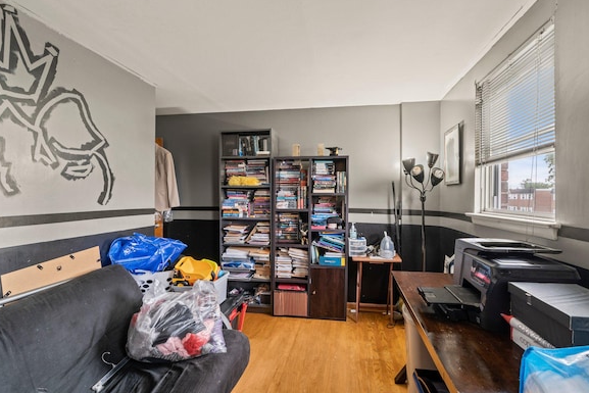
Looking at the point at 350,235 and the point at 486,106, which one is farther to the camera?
the point at 350,235

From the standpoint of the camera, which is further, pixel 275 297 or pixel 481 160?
pixel 275 297

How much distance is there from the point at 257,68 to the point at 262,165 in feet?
3.40

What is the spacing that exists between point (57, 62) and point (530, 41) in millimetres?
2912

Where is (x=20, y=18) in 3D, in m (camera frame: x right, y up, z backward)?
(-1.58, 1.02, -1.43)

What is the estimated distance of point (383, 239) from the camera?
8.69 ft

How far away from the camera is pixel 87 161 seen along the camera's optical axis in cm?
178

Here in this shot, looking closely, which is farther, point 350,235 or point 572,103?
point 350,235

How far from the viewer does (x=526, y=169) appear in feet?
4.82

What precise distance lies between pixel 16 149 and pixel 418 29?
2548 millimetres

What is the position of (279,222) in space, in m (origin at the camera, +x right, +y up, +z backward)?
(-0.18, -0.31, -2.80)

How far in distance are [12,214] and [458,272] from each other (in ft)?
8.33

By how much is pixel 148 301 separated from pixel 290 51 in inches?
76.6

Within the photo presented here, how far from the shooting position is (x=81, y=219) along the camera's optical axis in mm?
1725

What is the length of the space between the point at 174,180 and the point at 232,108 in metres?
1.13

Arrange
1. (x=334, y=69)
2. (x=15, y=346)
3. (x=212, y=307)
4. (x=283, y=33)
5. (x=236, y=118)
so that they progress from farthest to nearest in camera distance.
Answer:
(x=236, y=118)
(x=334, y=69)
(x=283, y=33)
(x=212, y=307)
(x=15, y=346)

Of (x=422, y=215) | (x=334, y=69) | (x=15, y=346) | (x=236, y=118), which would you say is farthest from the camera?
(x=236, y=118)

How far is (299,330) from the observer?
7.84 ft

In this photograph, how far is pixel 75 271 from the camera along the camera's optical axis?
5.41ft

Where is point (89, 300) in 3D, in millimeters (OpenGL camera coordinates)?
(-1068, -546, -1245)

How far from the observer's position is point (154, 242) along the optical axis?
6.72 ft

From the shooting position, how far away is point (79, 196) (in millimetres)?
1726

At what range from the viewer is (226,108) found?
3.05 metres
